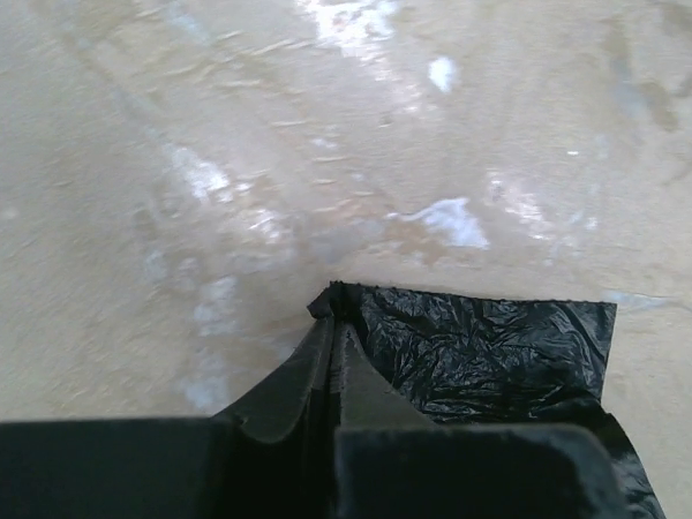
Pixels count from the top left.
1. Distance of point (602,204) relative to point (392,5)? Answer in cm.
9.5 cm
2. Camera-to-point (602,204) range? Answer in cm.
14.9 cm
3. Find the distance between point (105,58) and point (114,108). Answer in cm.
1.5 cm
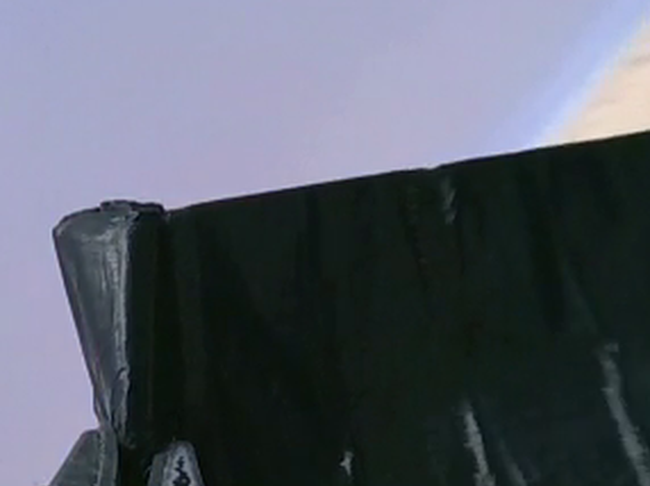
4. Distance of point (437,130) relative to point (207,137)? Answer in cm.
18.6 cm
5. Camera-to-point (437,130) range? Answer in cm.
68.9 cm
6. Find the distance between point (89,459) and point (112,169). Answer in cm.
46.5 cm
